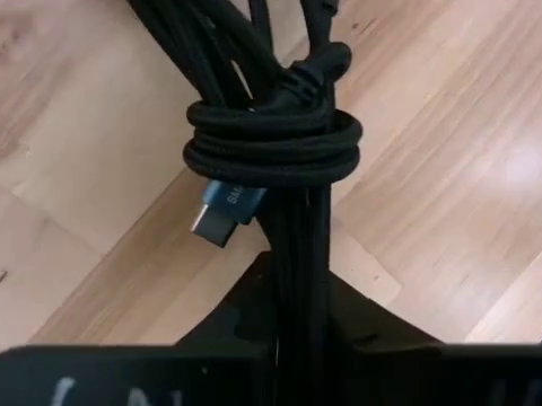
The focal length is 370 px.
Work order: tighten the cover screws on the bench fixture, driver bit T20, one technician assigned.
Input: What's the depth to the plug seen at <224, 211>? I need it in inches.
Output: 3.4 inches.
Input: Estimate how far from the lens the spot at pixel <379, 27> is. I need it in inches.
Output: 5.0 inches.
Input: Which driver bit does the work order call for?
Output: The work order calls for a T20 driver bit.
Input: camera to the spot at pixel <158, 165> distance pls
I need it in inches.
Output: 4.3 inches.
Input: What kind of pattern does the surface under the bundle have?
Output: Wood grain
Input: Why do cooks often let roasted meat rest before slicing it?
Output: Resting helps the meat hold on to its juices when it is cut.
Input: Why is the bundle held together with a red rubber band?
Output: There is no red rubber band; the bundle is held by black cord wrapped around it.
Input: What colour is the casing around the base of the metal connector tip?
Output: Dark blue
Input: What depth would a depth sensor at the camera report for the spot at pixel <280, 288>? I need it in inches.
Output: 3.4 inches.
